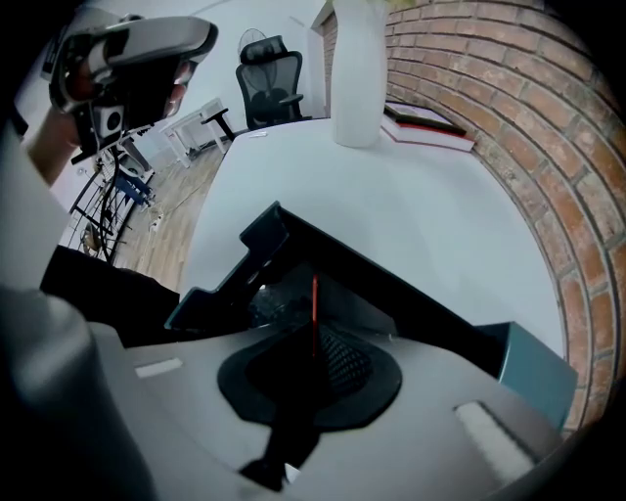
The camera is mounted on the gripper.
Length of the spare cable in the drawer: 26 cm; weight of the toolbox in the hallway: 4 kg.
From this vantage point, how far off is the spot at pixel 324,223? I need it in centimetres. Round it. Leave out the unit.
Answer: 16
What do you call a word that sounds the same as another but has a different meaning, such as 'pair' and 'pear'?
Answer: A word like that is called a homophone.
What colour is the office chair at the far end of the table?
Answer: Black.
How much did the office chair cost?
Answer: Can't tell from the photo.
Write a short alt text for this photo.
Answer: A fisheye view from a gripper shows a pale tabletop beside a brick wall, with an office chair in the background.
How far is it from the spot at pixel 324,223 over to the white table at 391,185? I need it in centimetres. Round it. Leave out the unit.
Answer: 11
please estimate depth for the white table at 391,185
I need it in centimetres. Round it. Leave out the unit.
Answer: 18
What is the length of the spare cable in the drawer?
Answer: The spare cable in the drawer is 26 cm long.
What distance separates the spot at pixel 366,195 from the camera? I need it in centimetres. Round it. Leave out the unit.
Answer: 18
